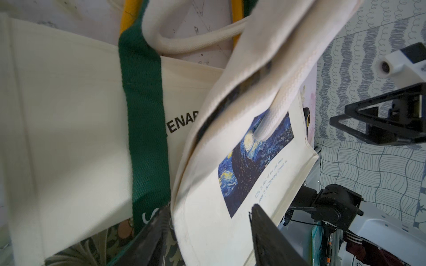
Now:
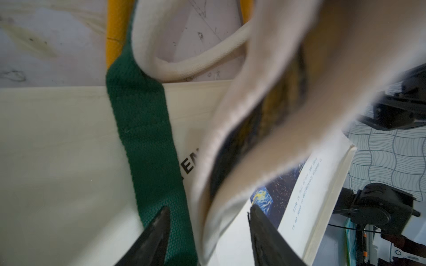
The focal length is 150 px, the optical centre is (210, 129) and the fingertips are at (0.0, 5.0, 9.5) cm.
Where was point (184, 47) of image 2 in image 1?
[181, 35]
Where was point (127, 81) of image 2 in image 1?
[134, 46]
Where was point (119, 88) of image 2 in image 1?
[128, 50]
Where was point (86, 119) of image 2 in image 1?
[100, 66]
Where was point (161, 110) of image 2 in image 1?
[156, 75]
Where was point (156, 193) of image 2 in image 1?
[144, 139]
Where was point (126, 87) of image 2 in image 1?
[132, 51]
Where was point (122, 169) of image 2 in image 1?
[122, 110]
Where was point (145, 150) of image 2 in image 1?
[141, 102]
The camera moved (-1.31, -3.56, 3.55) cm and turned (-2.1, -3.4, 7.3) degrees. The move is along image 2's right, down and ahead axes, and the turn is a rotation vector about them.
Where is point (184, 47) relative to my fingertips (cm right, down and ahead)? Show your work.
Same point in image 1: (181, 35)
Lens distortion: small, but non-square pixels can throw off triangulation
Depth ~ 15.8 cm
Right of the camera ~ -2.6 cm
Down from the camera ~ -8.0 cm
From the fingertips = (right, down, depth) - fingertips = (-2.6, -8.0, 15.8) - (0.0, 5.0, 9.5) = (-2.6, -13.0, 6.3) cm
Between the fingers? no
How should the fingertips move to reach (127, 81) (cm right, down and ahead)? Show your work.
Same point in image 1: (134, 46)
Lens distortion: small, but non-square pixels can throw off triangulation
Depth ~ 9.9 cm
Right of the camera ~ -5.5 cm
Down from the camera ~ -2.9 cm
From the fingertips = (right, down, depth) - fingertips = (-5.5, -2.9, 9.9) - (0.0, 5.0, 9.5) = (-5.5, -7.9, 0.4) cm
Between the fingers? no
